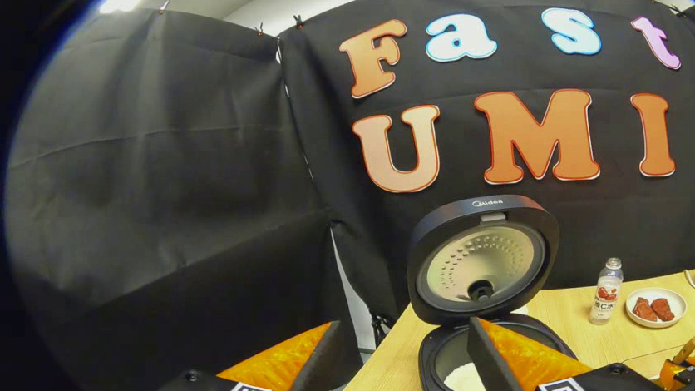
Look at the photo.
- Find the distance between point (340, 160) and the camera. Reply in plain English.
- Somewhere near 107.5 centimeters.
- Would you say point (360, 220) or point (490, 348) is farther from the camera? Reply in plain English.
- I'd go with point (360, 220).
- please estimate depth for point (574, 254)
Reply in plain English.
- It's 54.5 centimeters away.
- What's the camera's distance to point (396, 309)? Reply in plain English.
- Somewhere near 117.0 centimeters.
